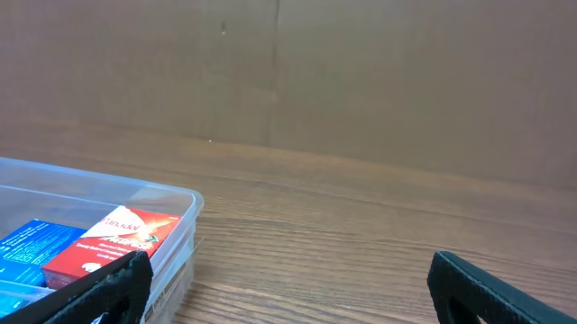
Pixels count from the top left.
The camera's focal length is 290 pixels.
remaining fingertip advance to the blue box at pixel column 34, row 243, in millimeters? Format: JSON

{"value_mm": 153}

